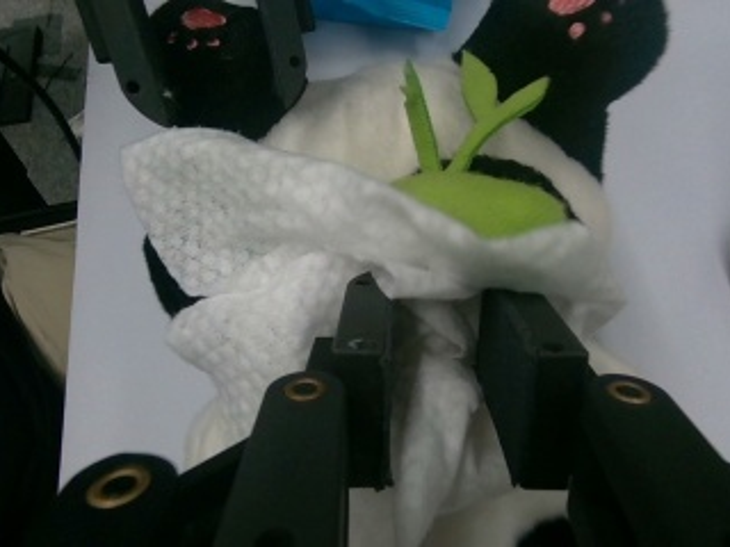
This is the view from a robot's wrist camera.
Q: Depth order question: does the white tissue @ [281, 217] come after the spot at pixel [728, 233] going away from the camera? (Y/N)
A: N
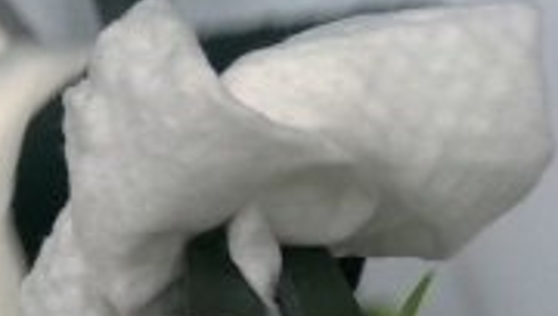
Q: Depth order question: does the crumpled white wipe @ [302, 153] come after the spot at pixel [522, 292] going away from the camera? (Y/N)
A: N
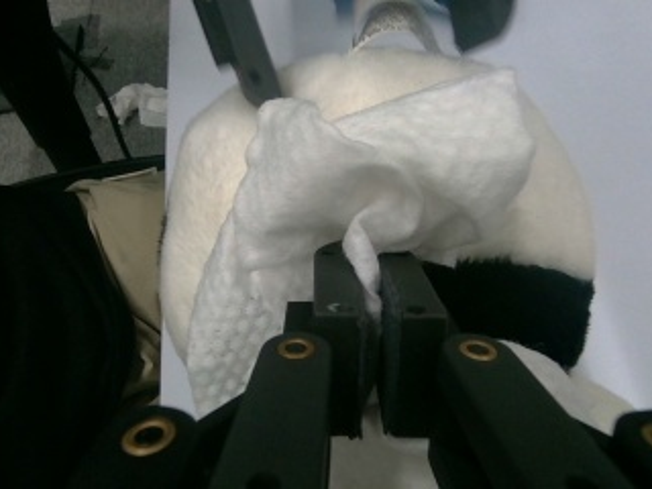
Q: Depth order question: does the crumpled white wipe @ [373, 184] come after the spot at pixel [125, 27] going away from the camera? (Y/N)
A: N
